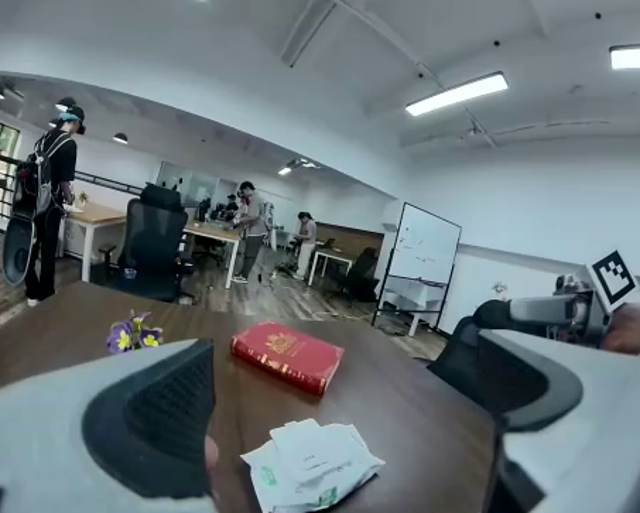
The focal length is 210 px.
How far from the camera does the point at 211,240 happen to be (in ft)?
13.823

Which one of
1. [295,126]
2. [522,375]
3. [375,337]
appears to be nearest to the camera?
[522,375]

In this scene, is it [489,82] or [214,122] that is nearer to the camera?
[489,82]

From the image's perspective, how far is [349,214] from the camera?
5219 millimetres

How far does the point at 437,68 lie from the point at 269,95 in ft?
7.546

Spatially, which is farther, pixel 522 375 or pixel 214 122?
pixel 214 122

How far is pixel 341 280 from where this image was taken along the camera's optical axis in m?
4.022

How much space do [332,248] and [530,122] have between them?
14.942 feet

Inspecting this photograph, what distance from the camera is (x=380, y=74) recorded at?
2.280 meters

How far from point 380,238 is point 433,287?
163.8cm

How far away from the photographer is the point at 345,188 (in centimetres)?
530.8

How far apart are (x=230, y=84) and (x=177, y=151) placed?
323.1cm

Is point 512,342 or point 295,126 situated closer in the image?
point 512,342

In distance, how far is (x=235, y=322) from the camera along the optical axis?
735 millimetres

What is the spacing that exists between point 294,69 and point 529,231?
157.30 inches

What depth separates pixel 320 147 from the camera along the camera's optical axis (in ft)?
9.826

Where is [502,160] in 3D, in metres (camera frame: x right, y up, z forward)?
(2.616, 1.362, 2.243)

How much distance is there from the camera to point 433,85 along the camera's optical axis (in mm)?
2024

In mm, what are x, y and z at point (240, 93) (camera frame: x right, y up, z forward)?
(-1138, 2165, 2380)

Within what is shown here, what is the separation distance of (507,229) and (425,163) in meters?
2.042

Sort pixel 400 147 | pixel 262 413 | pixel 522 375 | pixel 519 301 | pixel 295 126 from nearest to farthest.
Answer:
pixel 522 375
pixel 519 301
pixel 262 413
pixel 295 126
pixel 400 147

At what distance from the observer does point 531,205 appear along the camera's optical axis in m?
1.884

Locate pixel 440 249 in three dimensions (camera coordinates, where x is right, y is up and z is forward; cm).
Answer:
(166.6, 7.8, 269.2)
